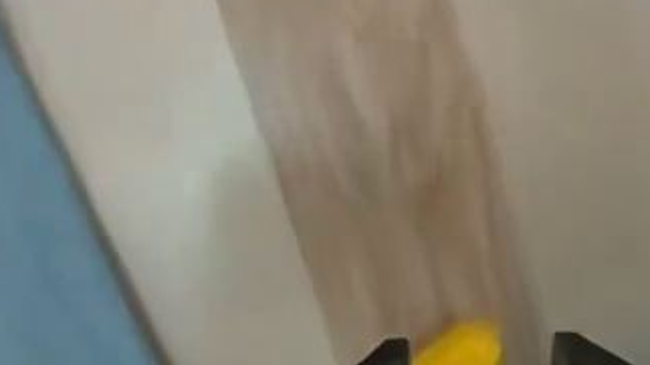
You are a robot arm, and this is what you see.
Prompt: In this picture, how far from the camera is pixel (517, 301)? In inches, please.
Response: ~5.3in

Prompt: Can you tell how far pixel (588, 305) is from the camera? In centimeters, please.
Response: ~13.2cm

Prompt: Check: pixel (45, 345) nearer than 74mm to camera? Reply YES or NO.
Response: NO

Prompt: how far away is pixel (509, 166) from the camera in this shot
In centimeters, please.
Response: ~13.1cm

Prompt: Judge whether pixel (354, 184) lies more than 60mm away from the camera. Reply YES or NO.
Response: YES

